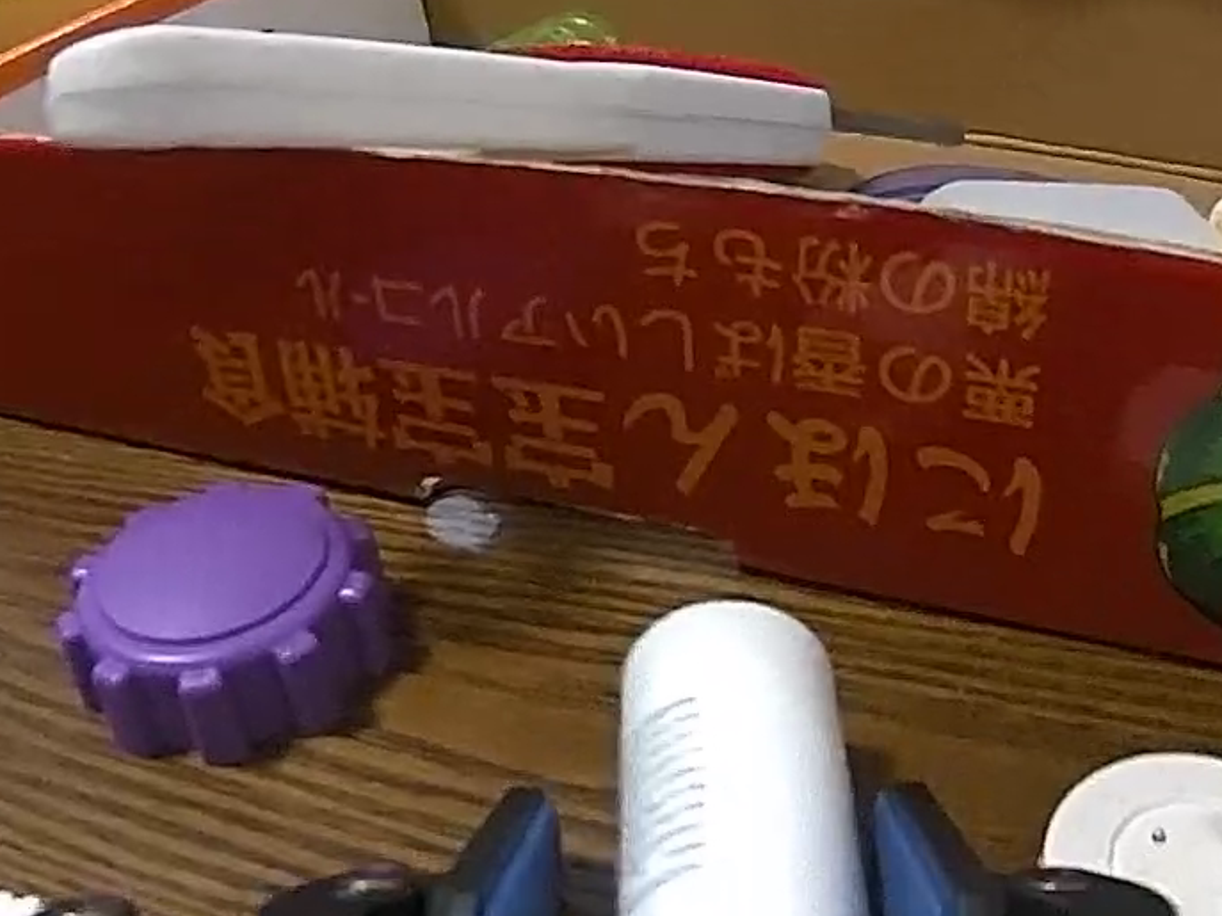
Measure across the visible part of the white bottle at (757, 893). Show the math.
Physical size: about 2.4 cm
Endpoints: (618, 903), (863, 887)
Apparent size = sqrt((863 - 618)^2 + (903 - 887)^2) = 246 px
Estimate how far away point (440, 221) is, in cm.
19.4
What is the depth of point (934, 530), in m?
0.200
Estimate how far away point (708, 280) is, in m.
0.185
